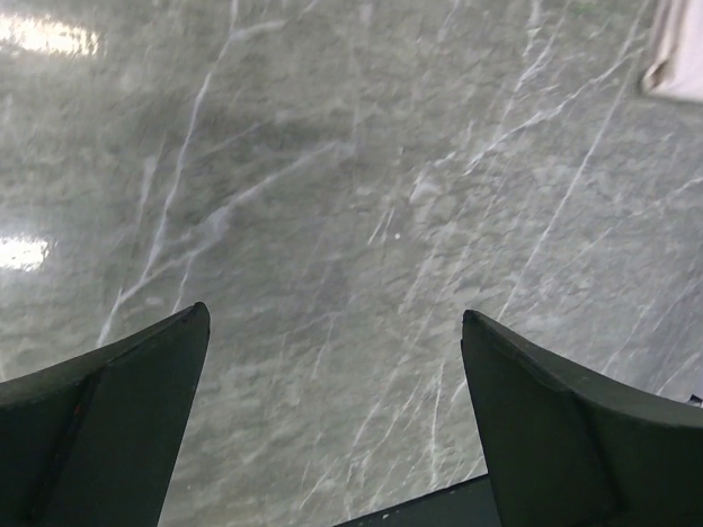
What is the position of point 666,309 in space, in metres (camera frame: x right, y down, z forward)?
(0.382, 0.055, 0.529)

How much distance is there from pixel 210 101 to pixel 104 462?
181 mm

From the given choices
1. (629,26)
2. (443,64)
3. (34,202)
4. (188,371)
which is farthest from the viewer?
(629,26)

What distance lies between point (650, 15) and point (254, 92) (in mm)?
333

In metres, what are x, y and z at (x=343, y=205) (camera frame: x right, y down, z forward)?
(-0.005, -0.036, 0.275)

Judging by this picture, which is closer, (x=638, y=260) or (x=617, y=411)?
(x=617, y=411)

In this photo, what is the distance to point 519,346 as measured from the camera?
107mm

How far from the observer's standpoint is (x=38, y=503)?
0.07 m

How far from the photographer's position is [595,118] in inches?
14.13

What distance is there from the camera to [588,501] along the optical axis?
0.231ft

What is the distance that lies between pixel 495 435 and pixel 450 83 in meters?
0.23

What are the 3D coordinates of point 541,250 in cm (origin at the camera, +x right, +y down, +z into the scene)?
(16.4, -1.1, 38.1)

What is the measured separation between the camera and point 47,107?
19.1 cm

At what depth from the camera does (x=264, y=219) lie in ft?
0.83

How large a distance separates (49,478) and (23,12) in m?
0.19

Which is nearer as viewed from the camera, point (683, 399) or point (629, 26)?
point (629, 26)

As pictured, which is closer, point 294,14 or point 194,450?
point 294,14

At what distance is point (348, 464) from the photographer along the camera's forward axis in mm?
355

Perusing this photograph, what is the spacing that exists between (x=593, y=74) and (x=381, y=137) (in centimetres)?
19.7

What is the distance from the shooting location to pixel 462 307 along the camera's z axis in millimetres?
357

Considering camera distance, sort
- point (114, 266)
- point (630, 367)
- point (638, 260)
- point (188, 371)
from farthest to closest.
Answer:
point (630, 367), point (638, 260), point (114, 266), point (188, 371)

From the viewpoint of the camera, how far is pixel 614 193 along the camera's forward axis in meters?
0.40

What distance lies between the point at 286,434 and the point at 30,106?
245mm
